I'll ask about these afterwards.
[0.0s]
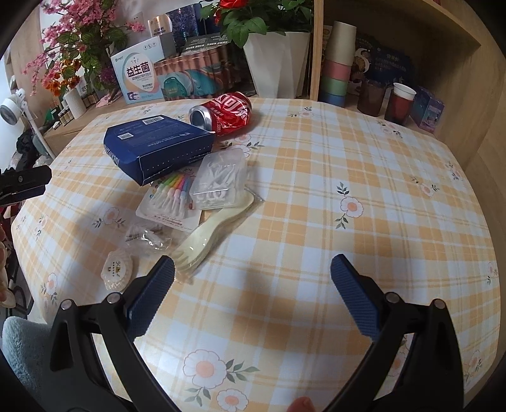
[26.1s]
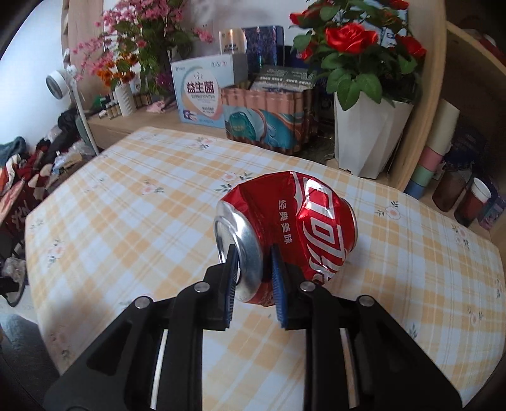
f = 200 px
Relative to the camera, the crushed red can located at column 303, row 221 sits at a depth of 126 mm.
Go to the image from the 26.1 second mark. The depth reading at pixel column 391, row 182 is 344 mm.
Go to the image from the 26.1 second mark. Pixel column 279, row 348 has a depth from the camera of 149 mm.
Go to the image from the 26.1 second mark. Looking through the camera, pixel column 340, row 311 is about 66 mm away.
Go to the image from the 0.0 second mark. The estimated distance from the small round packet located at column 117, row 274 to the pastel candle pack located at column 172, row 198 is 106 mm.
